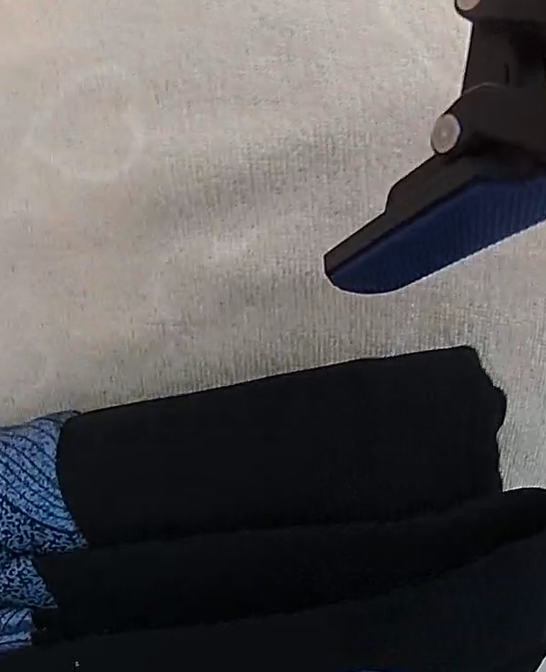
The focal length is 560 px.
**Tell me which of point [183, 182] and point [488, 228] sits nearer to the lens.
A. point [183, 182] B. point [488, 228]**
B

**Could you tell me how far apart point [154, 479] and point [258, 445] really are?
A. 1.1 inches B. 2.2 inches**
A

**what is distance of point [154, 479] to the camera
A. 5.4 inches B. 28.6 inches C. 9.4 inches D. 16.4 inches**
A

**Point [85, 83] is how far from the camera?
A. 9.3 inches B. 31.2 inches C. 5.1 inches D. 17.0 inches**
C

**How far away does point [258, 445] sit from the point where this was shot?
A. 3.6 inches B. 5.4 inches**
B

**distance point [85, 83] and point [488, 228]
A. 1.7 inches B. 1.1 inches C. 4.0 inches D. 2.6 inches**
C

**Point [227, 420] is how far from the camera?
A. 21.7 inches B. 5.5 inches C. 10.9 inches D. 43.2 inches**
B

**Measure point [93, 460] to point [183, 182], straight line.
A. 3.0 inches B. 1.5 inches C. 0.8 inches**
A

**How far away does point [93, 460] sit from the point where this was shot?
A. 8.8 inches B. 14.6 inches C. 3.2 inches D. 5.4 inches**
D

